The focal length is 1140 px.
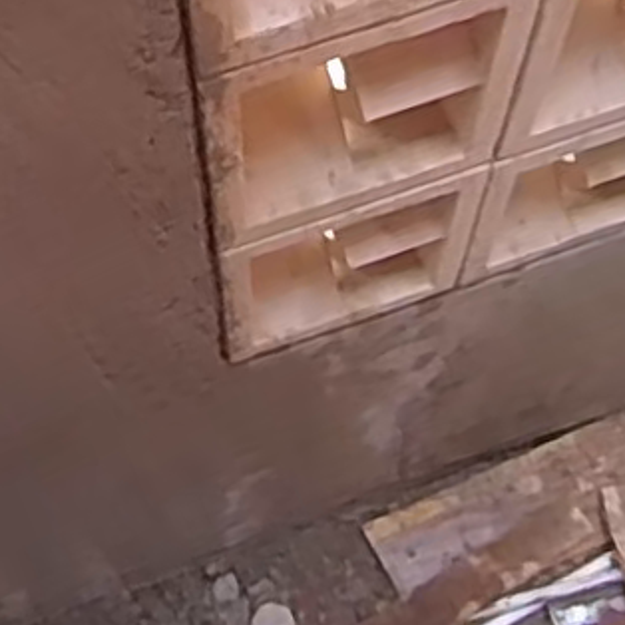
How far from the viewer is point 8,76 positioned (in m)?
0.511

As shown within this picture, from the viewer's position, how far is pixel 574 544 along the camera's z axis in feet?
4.648

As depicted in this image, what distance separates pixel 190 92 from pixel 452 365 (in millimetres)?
584

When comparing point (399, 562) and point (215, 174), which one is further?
point (399, 562)

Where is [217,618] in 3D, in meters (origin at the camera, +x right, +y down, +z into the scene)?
(-0.113, 0.356, 1.384)

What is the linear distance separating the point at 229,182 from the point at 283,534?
0.828 meters

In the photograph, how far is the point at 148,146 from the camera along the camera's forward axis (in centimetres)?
60.5

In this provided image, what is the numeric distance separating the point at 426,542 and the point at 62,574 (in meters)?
0.439

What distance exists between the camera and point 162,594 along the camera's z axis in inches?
54.42

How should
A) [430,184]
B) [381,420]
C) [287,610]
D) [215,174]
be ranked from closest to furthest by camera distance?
[215,174]
[430,184]
[381,420]
[287,610]

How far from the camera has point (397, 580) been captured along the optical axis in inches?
55.97

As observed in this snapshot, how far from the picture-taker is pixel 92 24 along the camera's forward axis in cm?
50.3

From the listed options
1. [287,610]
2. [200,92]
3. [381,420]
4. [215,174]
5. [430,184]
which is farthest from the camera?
[287,610]

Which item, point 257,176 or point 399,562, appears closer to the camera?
point 257,176

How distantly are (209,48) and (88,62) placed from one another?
0.206 feet

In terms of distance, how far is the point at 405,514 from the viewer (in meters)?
1.445

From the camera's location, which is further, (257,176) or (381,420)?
(381,420)

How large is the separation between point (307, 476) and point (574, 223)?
1.476 ft

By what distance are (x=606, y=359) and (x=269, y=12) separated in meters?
0.813

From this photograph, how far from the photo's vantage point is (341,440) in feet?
4.073

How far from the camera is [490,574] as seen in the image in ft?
4.517

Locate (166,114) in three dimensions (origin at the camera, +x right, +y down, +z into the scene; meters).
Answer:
(-0.077, -0.104, 0.585)

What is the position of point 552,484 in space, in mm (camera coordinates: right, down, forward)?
(290, 206, 1451)
